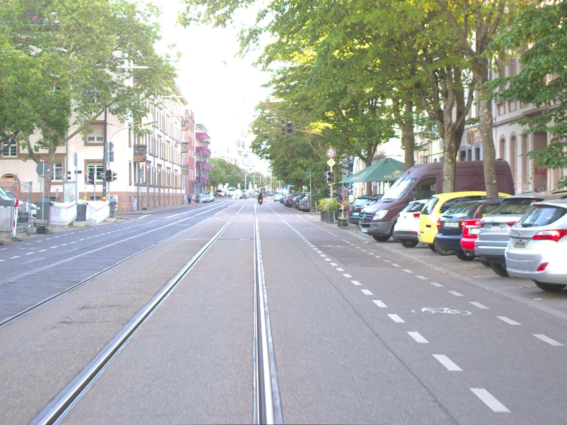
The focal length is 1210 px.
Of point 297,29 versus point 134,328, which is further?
point 297,29

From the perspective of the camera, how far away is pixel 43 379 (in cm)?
1001

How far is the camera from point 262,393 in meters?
9.38

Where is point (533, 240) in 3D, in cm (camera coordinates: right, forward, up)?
(377, 1834, -42)

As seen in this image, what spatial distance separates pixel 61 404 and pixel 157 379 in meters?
1.30

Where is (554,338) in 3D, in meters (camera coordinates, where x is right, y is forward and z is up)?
(3.01, 13.52, -1.39)

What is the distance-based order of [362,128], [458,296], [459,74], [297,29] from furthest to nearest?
[362,128] > [297,29] > [459,74] > [458,296]

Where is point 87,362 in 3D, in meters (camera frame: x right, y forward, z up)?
(-1.78, 11.03, -1.36)

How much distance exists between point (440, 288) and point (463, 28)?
38.0ft

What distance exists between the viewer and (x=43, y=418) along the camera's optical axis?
8.31 m

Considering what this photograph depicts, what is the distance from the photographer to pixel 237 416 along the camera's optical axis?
829cm

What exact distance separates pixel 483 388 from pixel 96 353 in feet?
12.4

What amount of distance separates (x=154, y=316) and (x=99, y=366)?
449cm

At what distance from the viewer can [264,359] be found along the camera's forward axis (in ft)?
37.2

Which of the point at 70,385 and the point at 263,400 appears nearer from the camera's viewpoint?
the point at 263,400

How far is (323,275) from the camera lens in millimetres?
23295

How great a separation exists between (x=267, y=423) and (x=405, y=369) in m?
2.98

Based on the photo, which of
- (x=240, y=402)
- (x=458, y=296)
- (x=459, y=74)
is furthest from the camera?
(x=459, y=74)

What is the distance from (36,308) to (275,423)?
29.6ft

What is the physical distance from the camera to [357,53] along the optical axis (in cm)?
4321

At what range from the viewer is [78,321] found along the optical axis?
14.7 meters

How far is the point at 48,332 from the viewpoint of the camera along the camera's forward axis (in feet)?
44.3

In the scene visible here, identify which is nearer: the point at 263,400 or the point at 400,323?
the point at 263,400
